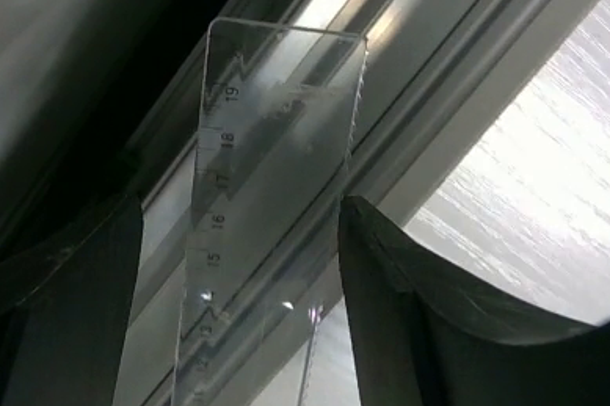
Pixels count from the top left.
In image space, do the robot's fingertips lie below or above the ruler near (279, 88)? below
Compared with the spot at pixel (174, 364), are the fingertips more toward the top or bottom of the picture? top
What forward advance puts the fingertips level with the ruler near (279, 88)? 11 mm
